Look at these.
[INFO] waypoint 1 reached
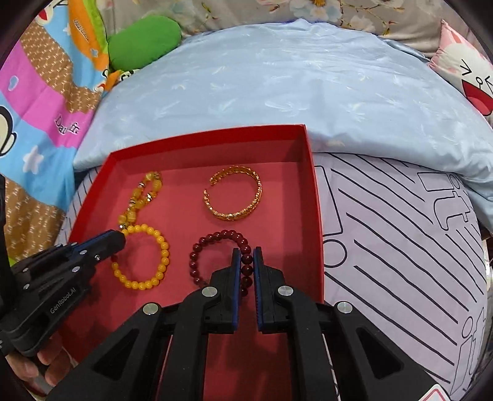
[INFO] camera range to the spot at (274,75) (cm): 25.0
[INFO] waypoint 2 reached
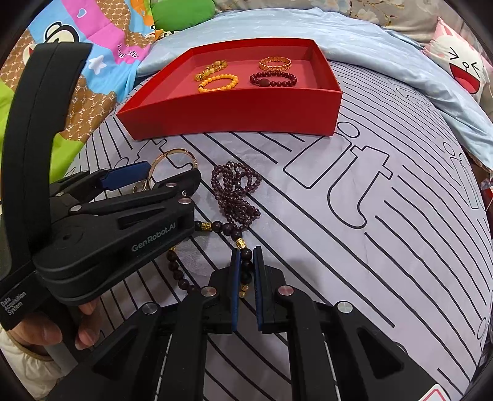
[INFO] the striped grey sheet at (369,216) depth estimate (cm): 12.8
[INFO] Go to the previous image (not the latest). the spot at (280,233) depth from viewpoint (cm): 16.0
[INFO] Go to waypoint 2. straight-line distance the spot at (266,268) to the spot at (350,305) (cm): 4.6
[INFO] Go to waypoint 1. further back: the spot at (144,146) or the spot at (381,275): spot at (144,146)
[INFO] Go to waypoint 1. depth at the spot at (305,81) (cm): 22.7
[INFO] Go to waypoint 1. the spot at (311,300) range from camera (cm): 6.9
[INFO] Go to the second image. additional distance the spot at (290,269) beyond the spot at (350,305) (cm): 5.9
